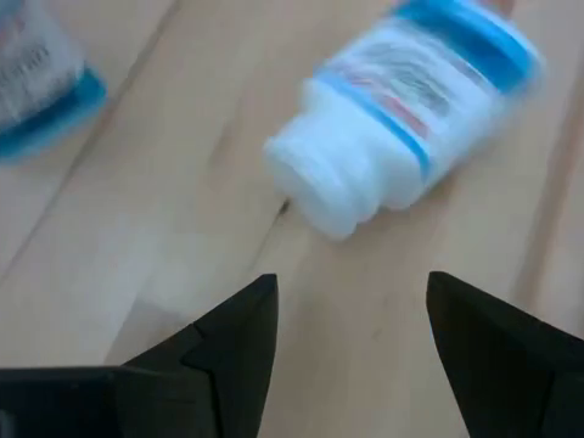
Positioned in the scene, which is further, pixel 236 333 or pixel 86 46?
pixel 86 46

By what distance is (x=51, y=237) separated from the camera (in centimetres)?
14.1

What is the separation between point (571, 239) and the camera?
0.144 meters

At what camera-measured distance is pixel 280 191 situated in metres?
0.146

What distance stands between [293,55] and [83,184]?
3.67 inches

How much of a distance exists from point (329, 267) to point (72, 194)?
9.5 cm

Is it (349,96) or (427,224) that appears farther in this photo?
(427,224)

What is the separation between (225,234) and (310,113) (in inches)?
2.08

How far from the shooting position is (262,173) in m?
0.148

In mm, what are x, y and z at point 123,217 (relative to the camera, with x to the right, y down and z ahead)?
(-59, -1, 143)

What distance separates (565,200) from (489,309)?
101mm

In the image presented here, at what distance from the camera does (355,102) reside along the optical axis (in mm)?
112

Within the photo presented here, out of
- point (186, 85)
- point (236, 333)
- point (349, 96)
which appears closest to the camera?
point (236, 333)

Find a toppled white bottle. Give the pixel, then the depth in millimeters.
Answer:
(410,104), 112 millimeters

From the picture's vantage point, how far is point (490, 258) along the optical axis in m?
0.142

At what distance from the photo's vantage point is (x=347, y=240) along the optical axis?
0.142 m

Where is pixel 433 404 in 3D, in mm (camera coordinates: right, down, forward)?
(49, 64, 131)

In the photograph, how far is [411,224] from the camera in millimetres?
144
